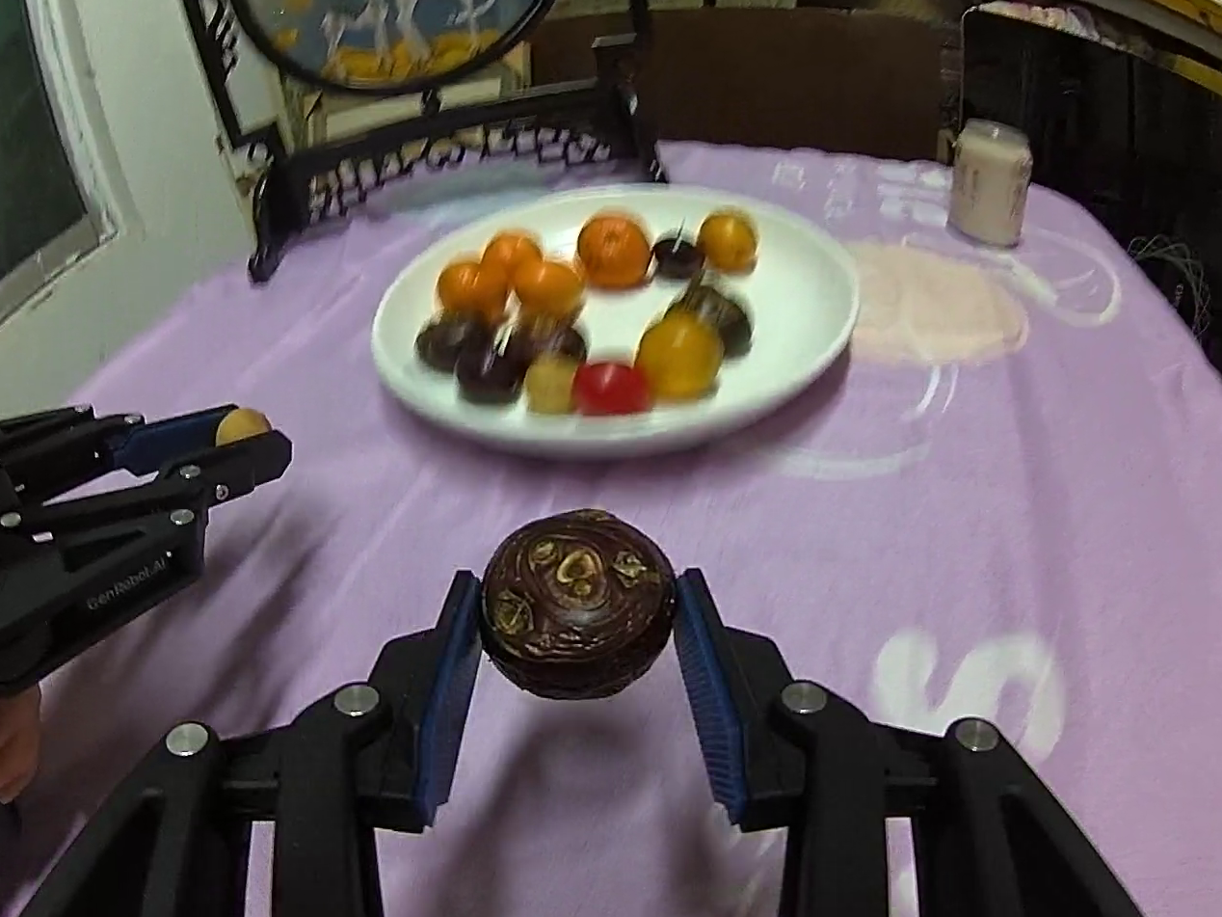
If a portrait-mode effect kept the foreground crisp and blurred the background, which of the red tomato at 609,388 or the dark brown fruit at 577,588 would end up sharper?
the dark brown fruit
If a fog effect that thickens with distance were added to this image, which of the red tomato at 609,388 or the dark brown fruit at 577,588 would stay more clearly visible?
the dark brown fruit
